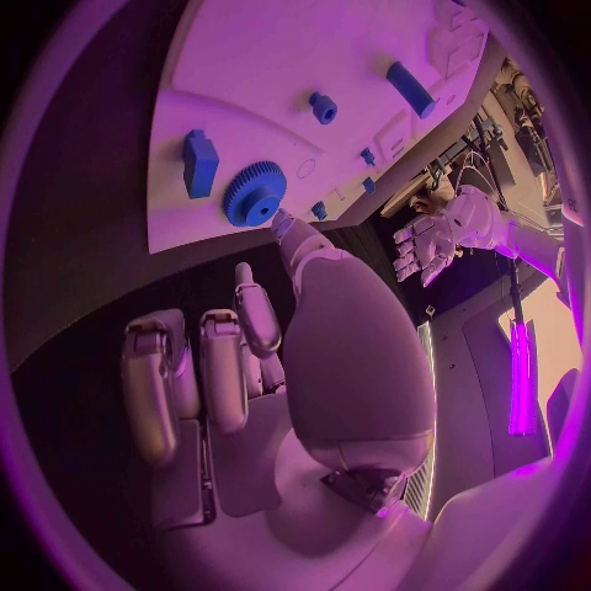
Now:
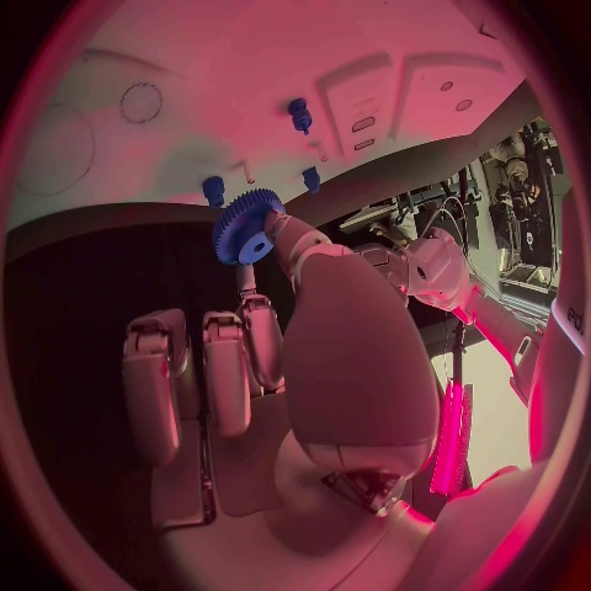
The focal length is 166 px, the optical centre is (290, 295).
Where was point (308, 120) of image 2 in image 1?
[372, 157]
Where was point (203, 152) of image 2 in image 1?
[318, 187]
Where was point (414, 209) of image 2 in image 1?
[446, 170]
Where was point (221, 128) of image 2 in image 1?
[329, 173]
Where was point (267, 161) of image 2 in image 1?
[345, 183]
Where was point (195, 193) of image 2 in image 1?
[304, 215]
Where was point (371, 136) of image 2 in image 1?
[401, 146]
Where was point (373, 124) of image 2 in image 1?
[401, 140]
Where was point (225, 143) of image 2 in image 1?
[329, 180]
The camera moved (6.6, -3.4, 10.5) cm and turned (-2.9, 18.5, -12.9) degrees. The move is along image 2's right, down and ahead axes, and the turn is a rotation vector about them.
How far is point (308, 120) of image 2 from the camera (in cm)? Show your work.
In image 1: (372, 157)
Lens distortion: too large to triangulate
Depth ≈ 9.2 cm
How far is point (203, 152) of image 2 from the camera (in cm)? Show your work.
In image 1: (318, 187)
Lens distortion: too large to triangulate
Depth ≈ 10.1 cm
